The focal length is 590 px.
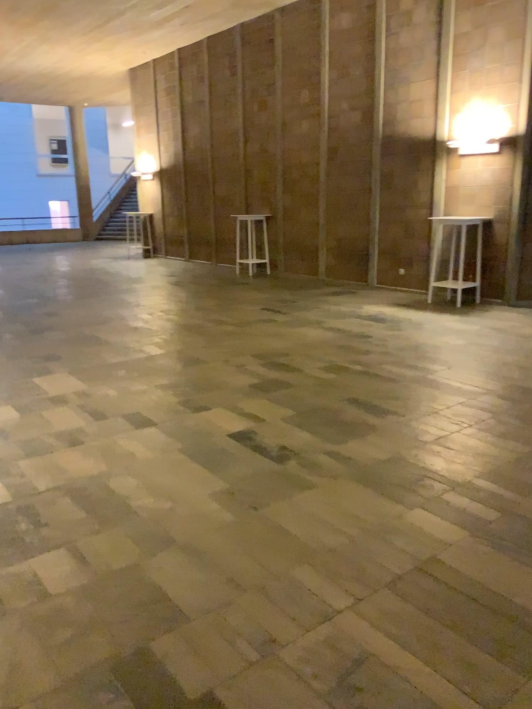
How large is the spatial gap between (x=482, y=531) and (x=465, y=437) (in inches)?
43.3

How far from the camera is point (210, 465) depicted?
3.37 meters

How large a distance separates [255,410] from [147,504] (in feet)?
4.58

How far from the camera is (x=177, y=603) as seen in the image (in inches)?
87.4

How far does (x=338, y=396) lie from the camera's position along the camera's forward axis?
4.46 metres

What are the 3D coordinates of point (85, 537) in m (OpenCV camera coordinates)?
(-0.81, 0.86, 2.66)

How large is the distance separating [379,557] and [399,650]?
533mm

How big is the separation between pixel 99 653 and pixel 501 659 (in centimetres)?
134

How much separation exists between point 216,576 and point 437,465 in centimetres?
155

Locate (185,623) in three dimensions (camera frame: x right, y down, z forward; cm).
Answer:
(-28, 100, 212)

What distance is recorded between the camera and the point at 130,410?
13.8 ft

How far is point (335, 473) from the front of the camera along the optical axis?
10.7ft

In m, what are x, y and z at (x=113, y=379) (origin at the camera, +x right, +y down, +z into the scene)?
(-1.24, 0.27, 4.84)

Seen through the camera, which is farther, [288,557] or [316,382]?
[316,382]

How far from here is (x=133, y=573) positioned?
2.40 m

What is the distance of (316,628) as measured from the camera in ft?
6.84

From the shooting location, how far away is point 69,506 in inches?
115

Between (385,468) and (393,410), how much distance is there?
0.93 metres

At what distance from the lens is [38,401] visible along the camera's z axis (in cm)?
438
